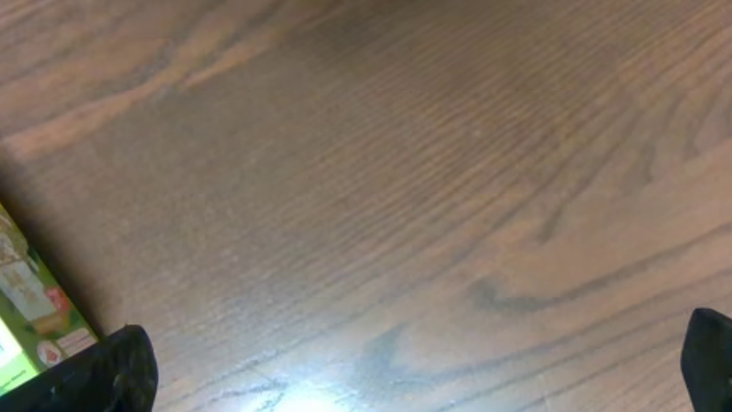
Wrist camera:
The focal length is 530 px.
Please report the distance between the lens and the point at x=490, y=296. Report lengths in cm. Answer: 31.3 centimeters or so.
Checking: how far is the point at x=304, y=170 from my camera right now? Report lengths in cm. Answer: It's about 31.0 centimeters away.
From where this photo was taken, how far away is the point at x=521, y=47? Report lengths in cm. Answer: 31.2 centimeters.
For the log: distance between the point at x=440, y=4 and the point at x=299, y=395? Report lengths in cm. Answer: That's roughly 24.6 centimeters.
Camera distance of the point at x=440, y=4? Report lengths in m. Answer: Maybe 0.311 meters.
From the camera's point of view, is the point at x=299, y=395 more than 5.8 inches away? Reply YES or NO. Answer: YES
